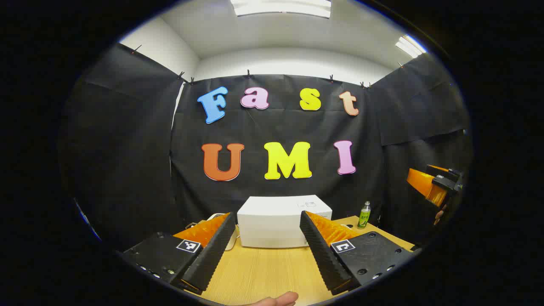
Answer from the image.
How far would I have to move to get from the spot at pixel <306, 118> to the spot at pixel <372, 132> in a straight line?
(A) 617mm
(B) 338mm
(A) 617mm
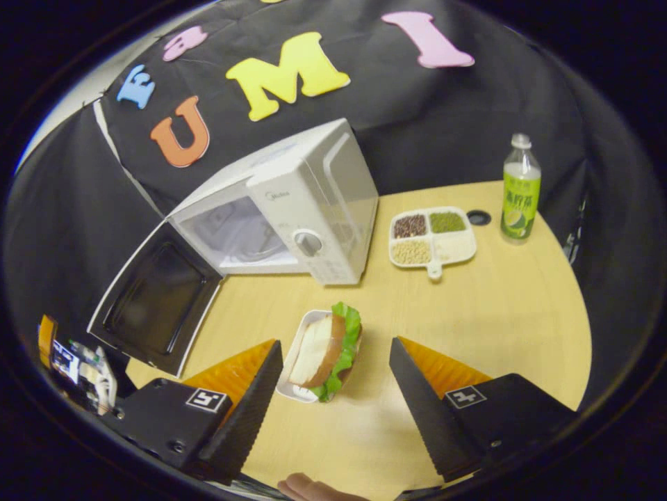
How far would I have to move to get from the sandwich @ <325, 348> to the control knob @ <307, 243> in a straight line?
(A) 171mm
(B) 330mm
(A) 171mm
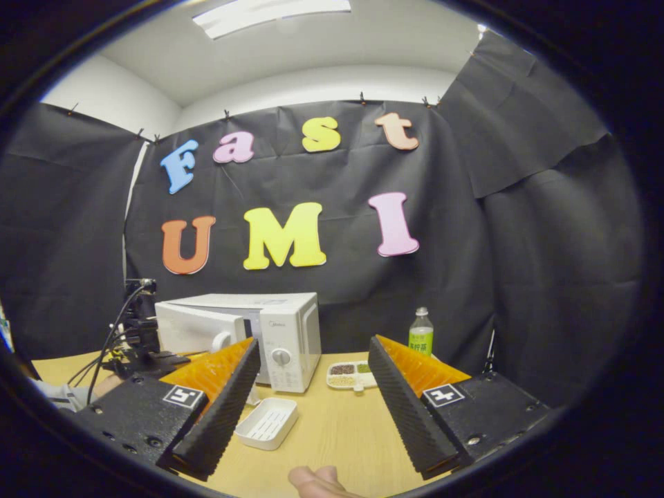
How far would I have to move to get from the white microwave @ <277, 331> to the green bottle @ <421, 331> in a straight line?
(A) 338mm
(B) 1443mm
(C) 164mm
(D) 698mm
(A) 338mm
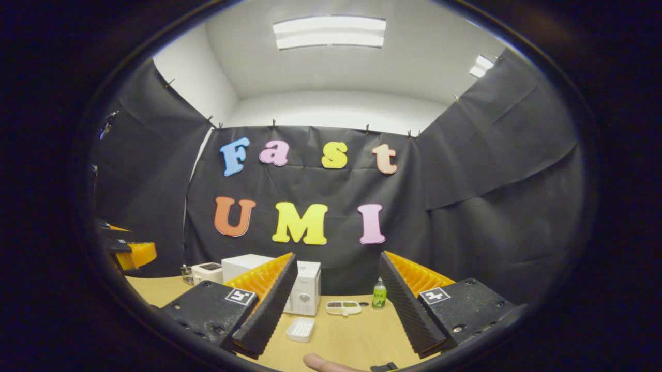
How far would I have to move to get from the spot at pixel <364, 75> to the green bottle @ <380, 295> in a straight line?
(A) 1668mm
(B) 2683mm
(B) 2683mm
